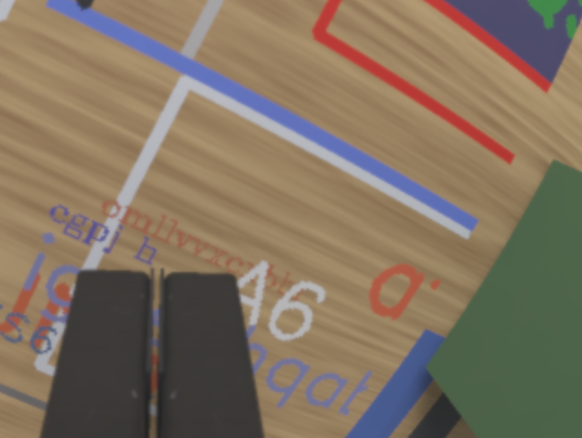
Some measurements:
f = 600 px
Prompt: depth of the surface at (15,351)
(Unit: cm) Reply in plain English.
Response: In this image, the depth of the surface at (15,351) is roughly 10.5 centimeters.

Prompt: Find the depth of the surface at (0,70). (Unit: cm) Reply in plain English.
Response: The estimated depth of the surface at (0,70) from the camera is 8.7 centimeters.

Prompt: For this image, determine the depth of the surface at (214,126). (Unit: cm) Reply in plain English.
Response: In camera coordinates, the surface at (214,126) has a depth of 9.9 centimeters.

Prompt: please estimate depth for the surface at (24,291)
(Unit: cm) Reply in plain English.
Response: The estimated depth of the surface at (24,291) from the camera is 10.1 centimeters.

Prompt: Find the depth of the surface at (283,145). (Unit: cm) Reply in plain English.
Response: From the look of it, the surface at (283,145) is 10.4 centimeters from the camera.

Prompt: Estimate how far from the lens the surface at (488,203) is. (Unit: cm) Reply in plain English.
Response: In camera coordinates, the surface at (488,203) has a depth of 11.9 centimeters.

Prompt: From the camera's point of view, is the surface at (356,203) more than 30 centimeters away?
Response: No.

